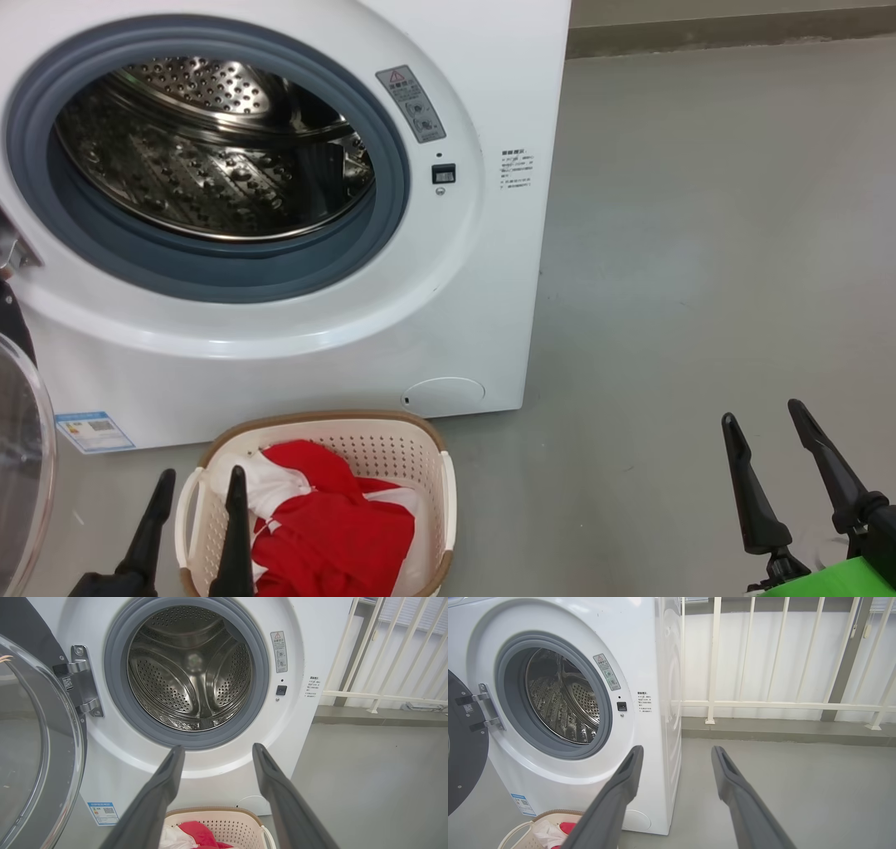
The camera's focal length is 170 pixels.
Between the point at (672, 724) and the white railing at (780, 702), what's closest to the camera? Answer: Pretty sure it's the point at (672, 724).
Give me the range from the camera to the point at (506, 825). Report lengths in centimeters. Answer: Approximately 67.3cm.
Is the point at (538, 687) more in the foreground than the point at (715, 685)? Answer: Yes
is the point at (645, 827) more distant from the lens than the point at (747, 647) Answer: No
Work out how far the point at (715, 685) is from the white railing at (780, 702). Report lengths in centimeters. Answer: Approximately 50.4cm.
